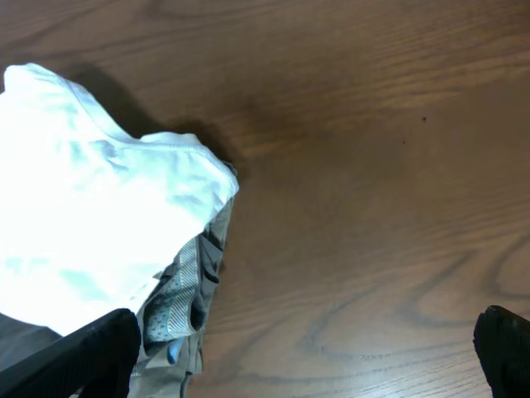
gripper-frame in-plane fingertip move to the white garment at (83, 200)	19.7 cm left; 6.6 cm down
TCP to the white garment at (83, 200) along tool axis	20.8 cm
